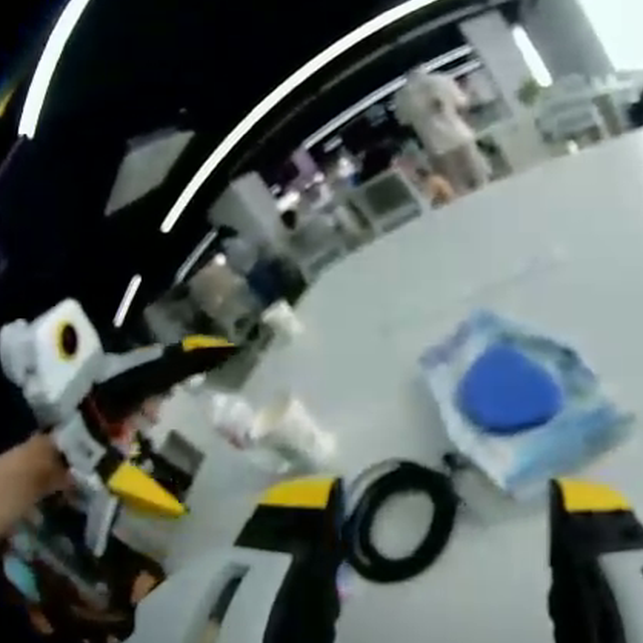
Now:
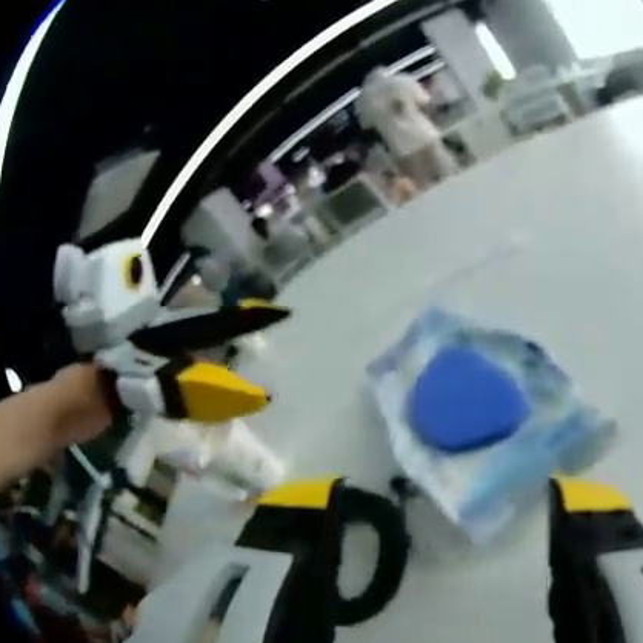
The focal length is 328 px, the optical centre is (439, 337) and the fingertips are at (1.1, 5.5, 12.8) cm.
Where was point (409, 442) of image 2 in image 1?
[461, 423]
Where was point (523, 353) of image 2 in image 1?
[559, 355]
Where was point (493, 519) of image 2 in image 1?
[535, 487]
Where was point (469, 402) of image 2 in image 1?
[514, 393]
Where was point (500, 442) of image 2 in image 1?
[540, 426]
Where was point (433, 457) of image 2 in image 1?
[482, 436]
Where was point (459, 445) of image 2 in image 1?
[505, 427]
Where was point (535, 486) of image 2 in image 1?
[566, 463]
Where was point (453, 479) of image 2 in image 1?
[500, 454]
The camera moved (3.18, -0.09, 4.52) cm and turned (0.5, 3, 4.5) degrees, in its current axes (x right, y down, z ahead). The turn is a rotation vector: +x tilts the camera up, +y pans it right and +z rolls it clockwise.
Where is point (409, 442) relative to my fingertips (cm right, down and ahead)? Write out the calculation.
Same point in image 1: (461, 423)
Lens distortion: small
Without the rotation = (461, 423) rotated by (-0.5, -3, -4.5) degrees = (451, 425)
Disparity in x = 451 - 409 = 42 px
Pixels from centre = 451 - 439 = 12 px
Depth = (focal length * move right - pixels from centre * move ahead) / disparity = (328 * 3.18 - 12 * 4.52) / 42 = (1043.04 - 54.24) / 42 = 988.8 / 42 = 23.5 cm
Right of the camera: about -2.2 cm
Down from the camera: about 7.8 cm
From the fingertips = (right, down, depth) - fingertips = (-2.2, 7.8, 23.5) - (1.1, 5.5, 12.8) = (-3.3, 2.3, 10.7) cm
Would the fingertips close on that exact spot? no
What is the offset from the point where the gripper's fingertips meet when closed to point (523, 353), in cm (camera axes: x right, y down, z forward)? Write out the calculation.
Same point in image 1: (559, 355)
Lens distortion: too large to triangulate
Depth by eye: about 23.9 cm
Right of the camera: about 6.3 cm
Down from the camera: about 1.2 cm
From the fingertips = (right, down, depth) - fingertips = (6.3, 1.2, 23.9) - (1.1, 5.5, 12.8) = (5.2, -4.3, 11.1) cm
Would the fingertips close on that exact spot? no
